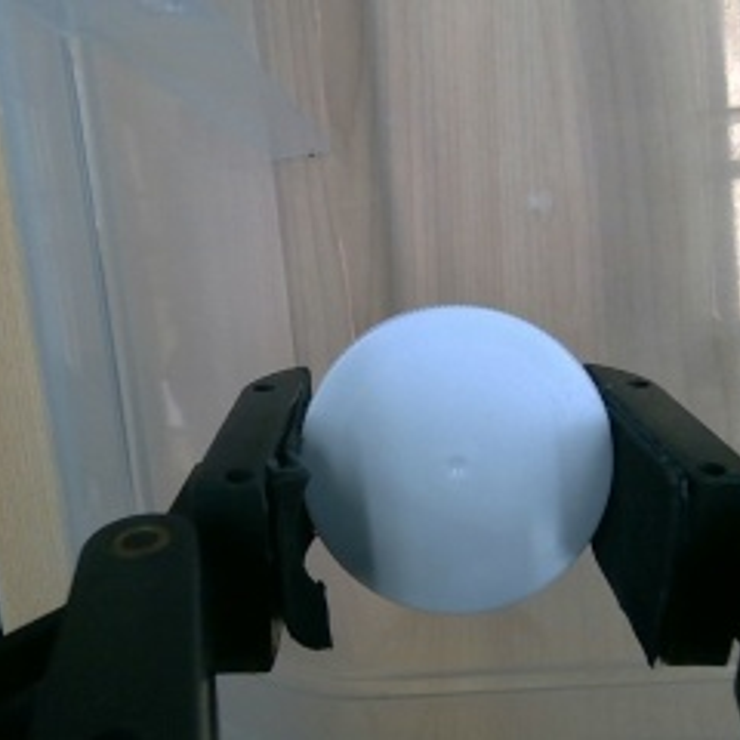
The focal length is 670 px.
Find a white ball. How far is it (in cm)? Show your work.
Location: (457, 451)
Edge pixels: (457, 306), (457, 612)
Span in the image = 612 - 306 = 306 px
Actual span: about 3.9 cm
Depth = focal length * actual span / span in the image = 670 * 3.9 / 306 = 8.5 cm
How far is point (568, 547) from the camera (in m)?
0.086
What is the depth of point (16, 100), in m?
0.182
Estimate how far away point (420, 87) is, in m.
0.170
